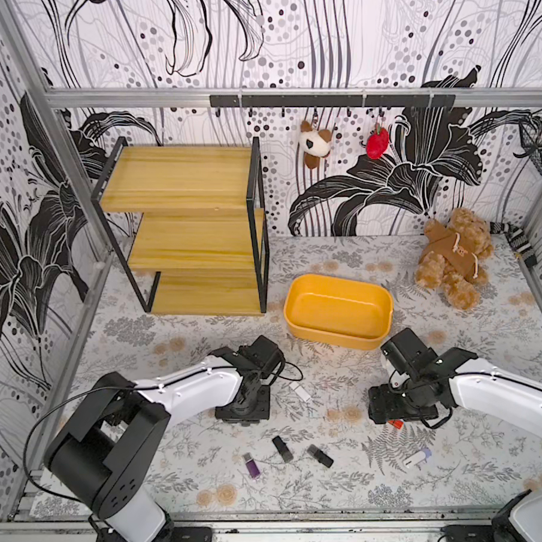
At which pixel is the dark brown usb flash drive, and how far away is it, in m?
(327, 461), 0.850 m
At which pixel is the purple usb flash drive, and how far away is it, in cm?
(253, 467), 84.5 cm
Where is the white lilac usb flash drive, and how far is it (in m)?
(424, 454), 0.852 m
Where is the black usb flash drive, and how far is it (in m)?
(285, 452), 0.859 m
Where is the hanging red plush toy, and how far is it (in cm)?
(377, 141), 95.8 cm
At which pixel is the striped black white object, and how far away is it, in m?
(515, 236), 1.233 m
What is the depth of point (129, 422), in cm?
46.5
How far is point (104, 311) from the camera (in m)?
1.09
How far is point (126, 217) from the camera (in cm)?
121.3
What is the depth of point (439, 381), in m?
0.64
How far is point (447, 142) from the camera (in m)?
1.05
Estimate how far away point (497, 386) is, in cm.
56.4
